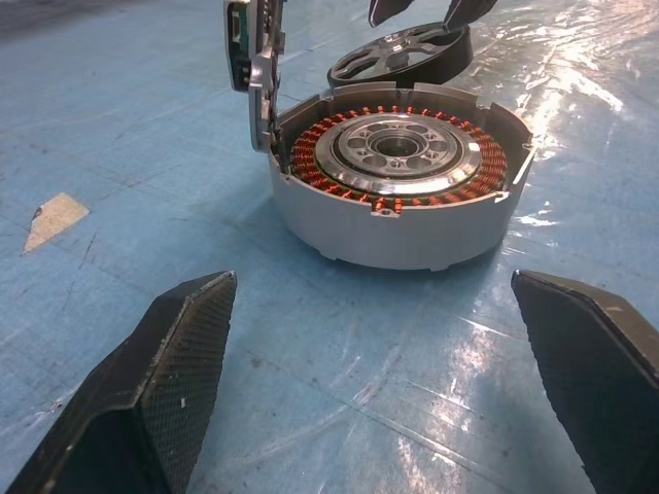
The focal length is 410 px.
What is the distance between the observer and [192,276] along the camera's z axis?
14.3 cm

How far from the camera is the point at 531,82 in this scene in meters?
0.267

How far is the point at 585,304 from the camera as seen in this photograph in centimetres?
7.4

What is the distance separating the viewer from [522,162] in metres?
0.140

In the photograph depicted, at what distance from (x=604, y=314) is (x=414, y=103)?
0.130m

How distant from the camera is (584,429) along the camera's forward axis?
7.4 cm

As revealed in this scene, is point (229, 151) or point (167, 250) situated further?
point (229, 151)

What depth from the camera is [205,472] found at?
0.321 feet

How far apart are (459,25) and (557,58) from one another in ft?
0.450

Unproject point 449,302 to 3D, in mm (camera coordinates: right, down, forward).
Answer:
(39, 17, 133)

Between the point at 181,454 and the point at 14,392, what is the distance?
7.8cm

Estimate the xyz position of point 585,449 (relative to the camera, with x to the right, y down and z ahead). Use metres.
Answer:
(0.047, 0.036, 0.074)

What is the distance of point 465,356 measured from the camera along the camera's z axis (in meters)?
0.119

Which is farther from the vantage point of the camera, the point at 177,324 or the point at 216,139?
the point at 216,139

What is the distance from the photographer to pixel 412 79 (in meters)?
0.206

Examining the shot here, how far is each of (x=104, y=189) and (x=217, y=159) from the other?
2.12 inches

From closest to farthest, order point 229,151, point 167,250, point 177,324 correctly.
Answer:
point 177,324 → point 167,250 → point 229,151

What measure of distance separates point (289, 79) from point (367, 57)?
0.204ft

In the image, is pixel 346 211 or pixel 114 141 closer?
pixel 346 211

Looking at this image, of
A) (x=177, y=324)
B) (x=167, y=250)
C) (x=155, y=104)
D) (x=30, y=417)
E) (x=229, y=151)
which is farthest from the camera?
(x=155, y=104)

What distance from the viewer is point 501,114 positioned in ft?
0.509

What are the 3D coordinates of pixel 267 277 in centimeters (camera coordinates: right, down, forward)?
(-2.3, 0.9, 14.3)

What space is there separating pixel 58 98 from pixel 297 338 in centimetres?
26.0
